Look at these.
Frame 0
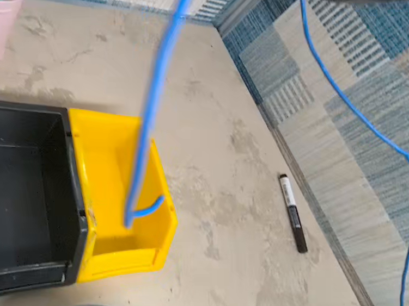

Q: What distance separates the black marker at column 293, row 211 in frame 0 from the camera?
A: 29.9 inches
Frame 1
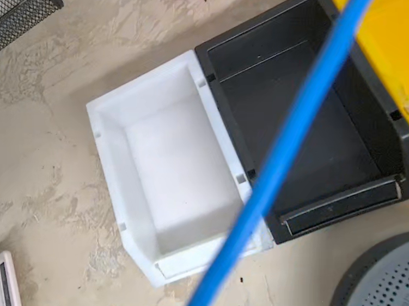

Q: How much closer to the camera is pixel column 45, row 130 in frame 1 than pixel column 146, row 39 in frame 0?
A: 10.5 inches
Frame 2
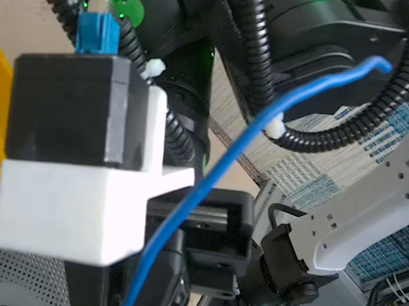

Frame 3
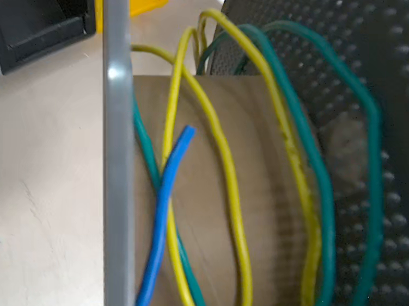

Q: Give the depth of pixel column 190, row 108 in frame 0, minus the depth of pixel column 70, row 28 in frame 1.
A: 9.3 inches
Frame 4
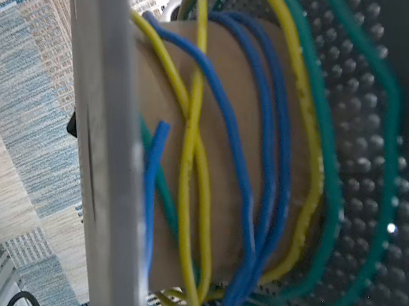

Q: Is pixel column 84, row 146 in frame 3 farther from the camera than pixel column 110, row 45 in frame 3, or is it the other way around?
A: pixel column 84, row 146 in frame 3
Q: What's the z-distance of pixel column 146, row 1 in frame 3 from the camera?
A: 17.9 inches
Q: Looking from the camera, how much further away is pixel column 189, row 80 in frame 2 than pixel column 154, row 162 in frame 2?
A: 4.2 inches
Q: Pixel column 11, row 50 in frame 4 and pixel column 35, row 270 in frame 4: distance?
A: 17.9 inches
